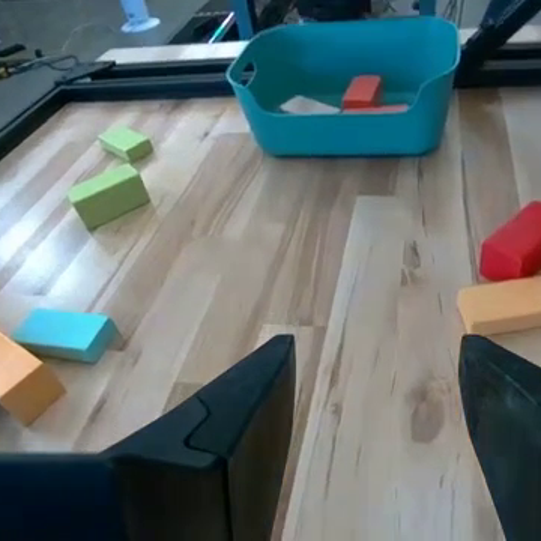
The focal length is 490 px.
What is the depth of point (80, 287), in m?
0.37
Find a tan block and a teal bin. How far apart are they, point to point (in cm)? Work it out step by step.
Tan block: at (9, 373), depth ≈ 28.0 cm
Teal bin: at (302, 59), depth ≈ 51.7 cm
Gap in the image plane ≈ 32.5 cm
Depth gap = 51.7 - 28.0 = 23.7 cm
Straight-line distance = sqrt(gap in the image plane^2 + depth gap^2) = sqrt(32.5^2 + 23.7^2) = 40.2 cm
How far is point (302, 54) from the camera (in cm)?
51.4
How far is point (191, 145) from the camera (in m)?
0.51
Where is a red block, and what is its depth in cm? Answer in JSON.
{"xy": [520, 247], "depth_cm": 30.7}
